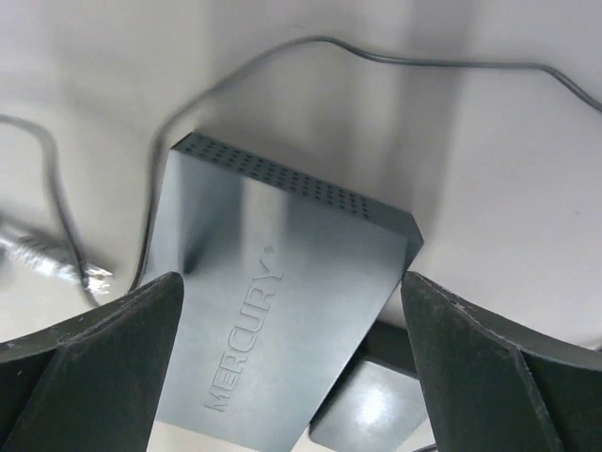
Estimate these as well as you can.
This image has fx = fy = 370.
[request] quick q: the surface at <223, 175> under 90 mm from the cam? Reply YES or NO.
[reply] NO
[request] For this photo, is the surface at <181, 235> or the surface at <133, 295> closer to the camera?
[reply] The surface at <133, 295>
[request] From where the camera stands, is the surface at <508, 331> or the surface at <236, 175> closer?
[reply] The surface at <508, 331>
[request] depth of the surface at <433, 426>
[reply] 114 mm
